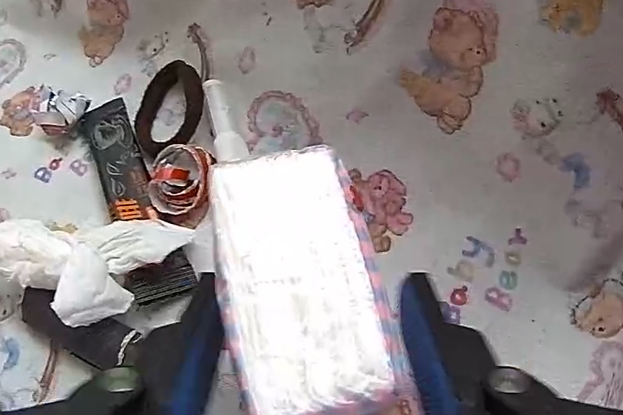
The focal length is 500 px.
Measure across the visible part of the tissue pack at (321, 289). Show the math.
Actual size ≈ 3.3 cm
Edge pixels: (223, 320), (378, 272)
Size in the image = √((378 - 223)² + (320 - 272)²) = 162 px
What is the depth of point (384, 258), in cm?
16.0
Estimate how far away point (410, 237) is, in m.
0.162
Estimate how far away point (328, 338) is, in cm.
9.1
